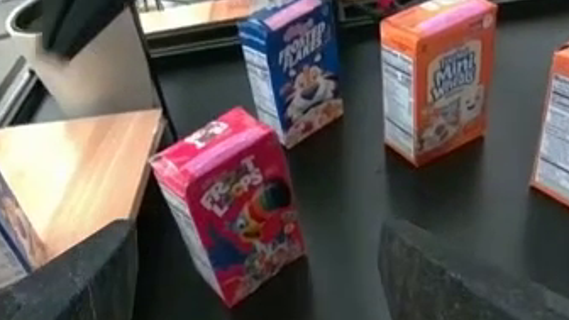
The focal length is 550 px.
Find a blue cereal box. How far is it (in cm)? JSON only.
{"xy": [290, 33], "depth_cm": 45.0}
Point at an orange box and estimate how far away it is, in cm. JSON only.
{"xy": [439, 33], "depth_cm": 38.5}
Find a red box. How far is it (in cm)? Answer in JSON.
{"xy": [222, 170], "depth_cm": 33.1}
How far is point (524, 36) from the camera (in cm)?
56.1
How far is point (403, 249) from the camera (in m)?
0.094
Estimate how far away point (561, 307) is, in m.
0.069
